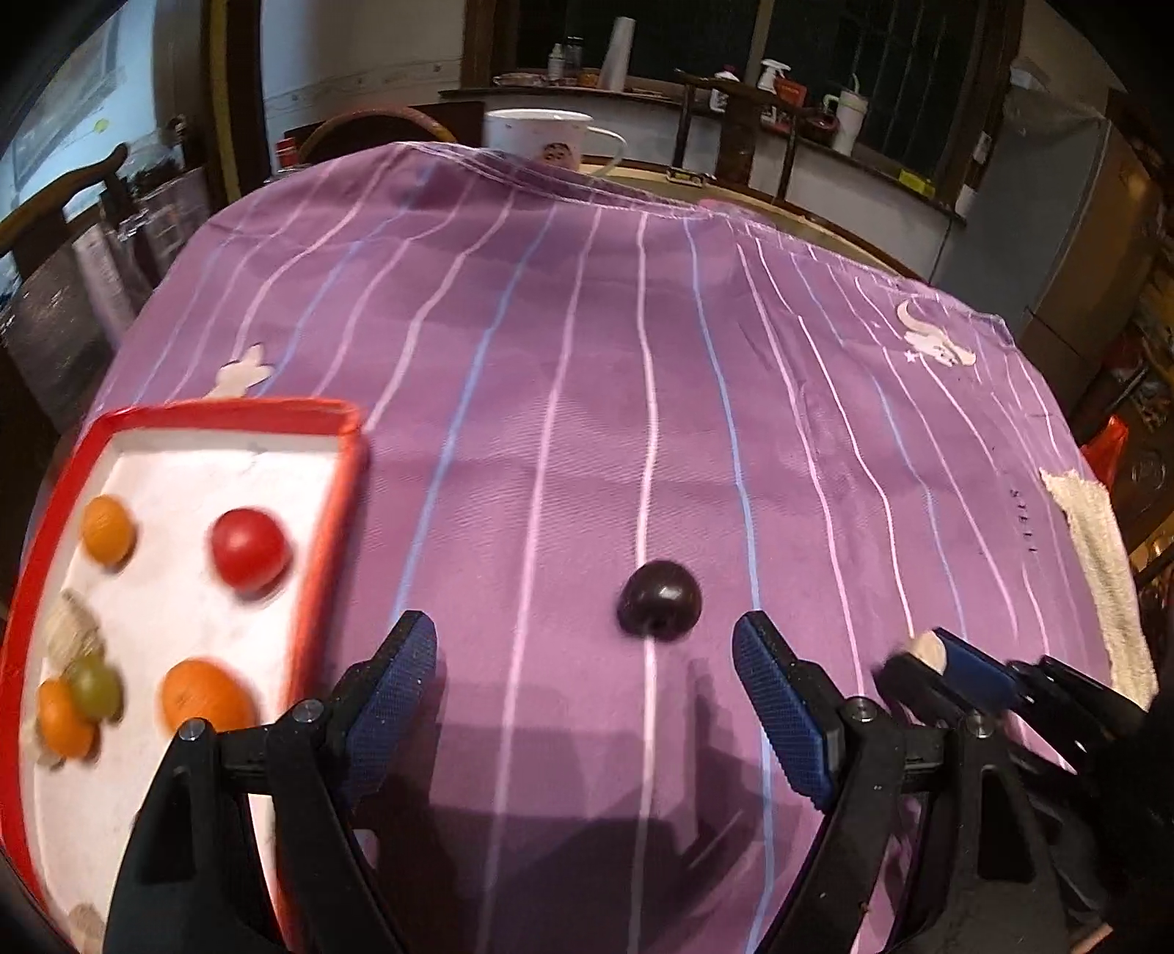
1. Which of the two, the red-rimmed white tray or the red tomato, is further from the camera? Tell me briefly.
That's the red-rimmed white tray.
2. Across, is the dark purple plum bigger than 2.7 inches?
no
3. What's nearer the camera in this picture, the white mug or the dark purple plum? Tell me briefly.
I'd say the dark purple plum.
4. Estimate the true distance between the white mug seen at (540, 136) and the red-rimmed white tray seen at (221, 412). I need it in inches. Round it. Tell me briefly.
It comes to 14 inches.
